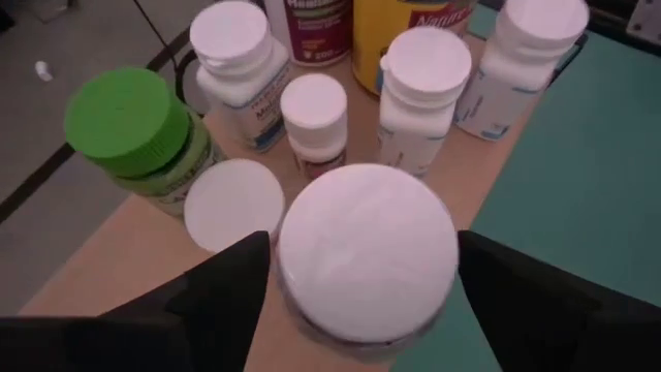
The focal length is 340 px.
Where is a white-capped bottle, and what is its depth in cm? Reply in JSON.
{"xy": [368, 253], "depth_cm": 8.6}
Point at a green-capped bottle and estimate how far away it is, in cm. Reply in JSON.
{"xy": [130, 118], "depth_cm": 12.3}
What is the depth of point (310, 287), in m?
0.08
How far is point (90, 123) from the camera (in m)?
0.12
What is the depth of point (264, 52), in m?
0.17
